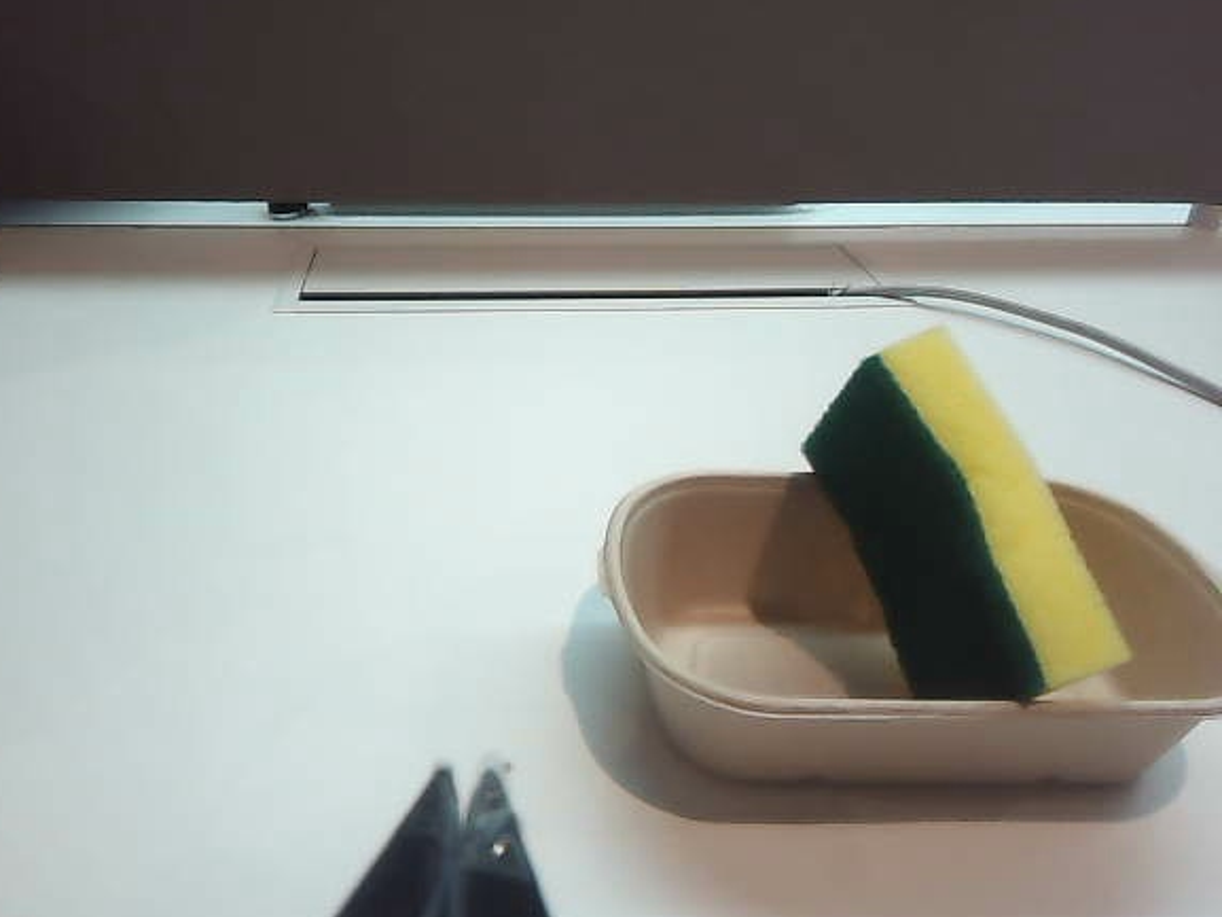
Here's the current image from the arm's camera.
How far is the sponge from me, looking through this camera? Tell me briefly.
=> The sponge appears at a camera distance of 25.8 centimeters.
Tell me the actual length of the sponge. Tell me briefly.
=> The actual length of the sponge is close to 10.1 centimeters.
